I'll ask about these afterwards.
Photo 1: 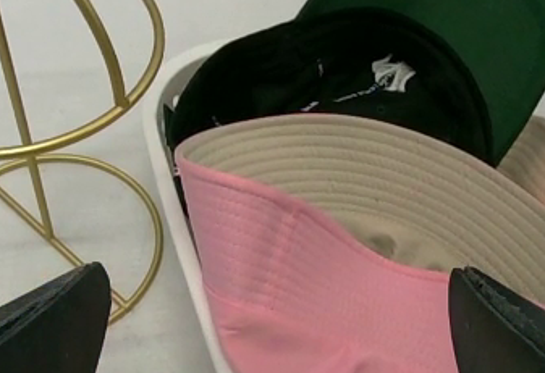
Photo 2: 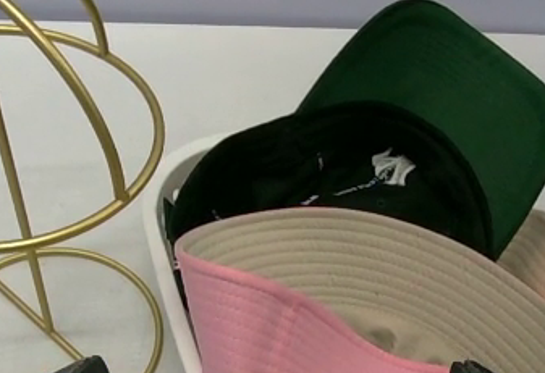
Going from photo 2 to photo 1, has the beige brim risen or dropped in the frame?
risen
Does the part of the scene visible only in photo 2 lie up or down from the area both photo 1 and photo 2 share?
up
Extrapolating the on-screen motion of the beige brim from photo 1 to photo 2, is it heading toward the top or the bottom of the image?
the bottom
